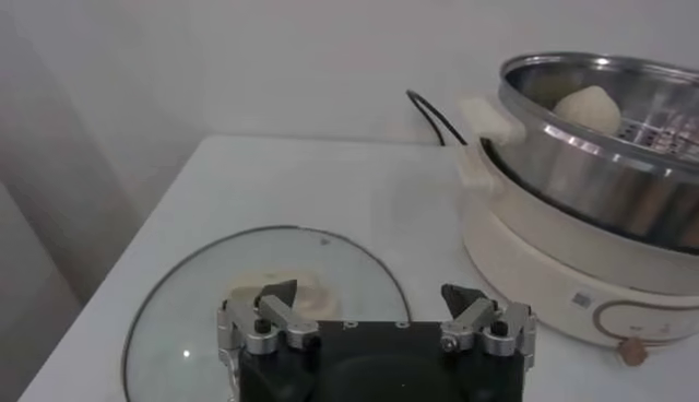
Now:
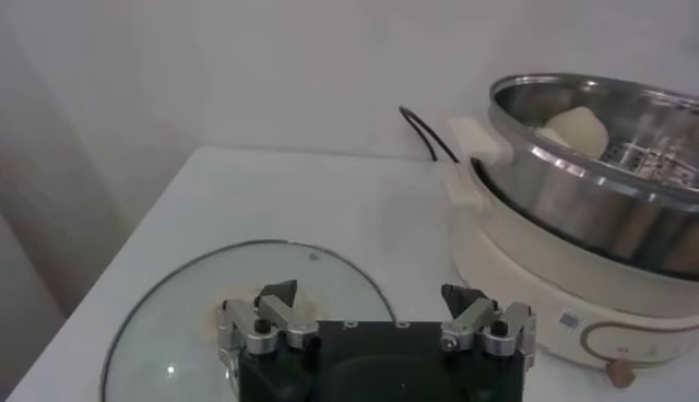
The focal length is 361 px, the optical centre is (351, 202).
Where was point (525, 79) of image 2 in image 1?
[536, 58]
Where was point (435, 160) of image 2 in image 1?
[443, 144]
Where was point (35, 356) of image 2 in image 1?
[54, 344]
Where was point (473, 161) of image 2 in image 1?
[483, 142]
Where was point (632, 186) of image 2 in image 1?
[648, 161]
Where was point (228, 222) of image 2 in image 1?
[239, 209]
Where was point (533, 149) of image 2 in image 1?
[545, 127]
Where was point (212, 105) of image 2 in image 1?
[218, 93]
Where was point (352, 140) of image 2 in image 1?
[359, 126]
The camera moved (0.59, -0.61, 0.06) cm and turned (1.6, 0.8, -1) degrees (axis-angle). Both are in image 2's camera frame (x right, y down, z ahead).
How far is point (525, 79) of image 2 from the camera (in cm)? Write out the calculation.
Same point in image 1: (536, 58)
Lens distortion: small
With the camera's turn undone = (536, 58) rotated by (-1.6, -0.8, 1) degrees = (530, 74)
Shift in x = 530 − 525 = 5 px, too small to triangulate
Depth by eye ≈ 44.4 cm
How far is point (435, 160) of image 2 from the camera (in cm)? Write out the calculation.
Same point in image 1: (443, 144)
Lens distortion: small
With the camera's turn undone = (443, 144) rotated by (-1.6, -0.8, 1) degrees = (438, 156)
Shift in y = 156 − 160 = -4 px, too small to triangulate
Depth by eye ≈ 70.2 cm
